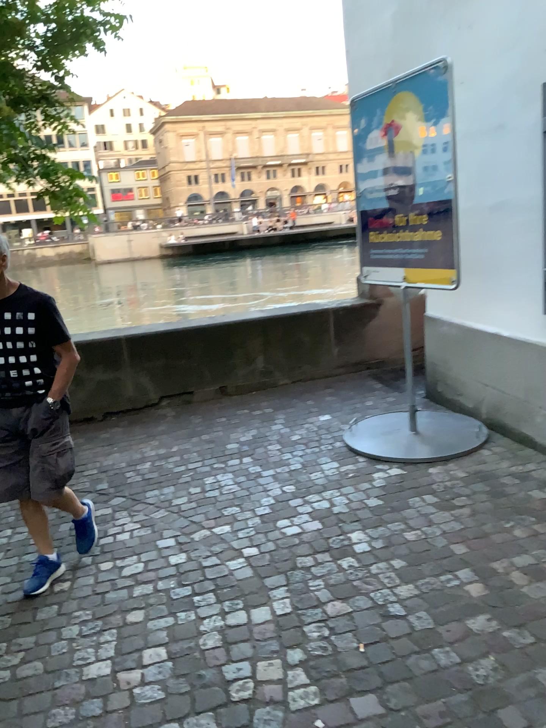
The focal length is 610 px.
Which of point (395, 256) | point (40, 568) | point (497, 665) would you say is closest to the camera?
point (497, 665)

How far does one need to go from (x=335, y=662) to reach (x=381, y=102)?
3.29m

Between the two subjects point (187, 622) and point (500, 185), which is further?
point (500, 185)

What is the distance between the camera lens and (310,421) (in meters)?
4.69

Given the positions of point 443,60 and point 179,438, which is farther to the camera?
point 179,438

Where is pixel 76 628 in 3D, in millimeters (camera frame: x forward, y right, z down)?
(2410, -774, 1081)

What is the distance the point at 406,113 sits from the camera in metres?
3.64

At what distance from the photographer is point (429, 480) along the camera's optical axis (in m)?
3.42

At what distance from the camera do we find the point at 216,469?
399cm

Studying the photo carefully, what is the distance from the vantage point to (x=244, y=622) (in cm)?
233

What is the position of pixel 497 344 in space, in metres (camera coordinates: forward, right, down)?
(3.92, 1.46, -0.08)

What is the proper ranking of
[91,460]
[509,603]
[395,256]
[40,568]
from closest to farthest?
1. [509,603]
2. [40,568]
3. [395,256]
4. [91,460]

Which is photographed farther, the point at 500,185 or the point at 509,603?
the point at 500,185

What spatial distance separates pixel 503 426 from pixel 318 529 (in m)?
1.63

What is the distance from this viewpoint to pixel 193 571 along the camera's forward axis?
108 inches

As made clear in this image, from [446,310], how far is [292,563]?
8.22 feet

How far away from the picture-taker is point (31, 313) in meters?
2.57

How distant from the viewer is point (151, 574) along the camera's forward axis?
2.77 m

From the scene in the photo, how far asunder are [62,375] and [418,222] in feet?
7.50

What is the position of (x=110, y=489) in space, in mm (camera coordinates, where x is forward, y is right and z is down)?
(3855, -1021, 845)

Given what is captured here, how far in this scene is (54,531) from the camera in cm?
333

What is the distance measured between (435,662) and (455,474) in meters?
1.57

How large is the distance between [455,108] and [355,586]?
10.1 ft
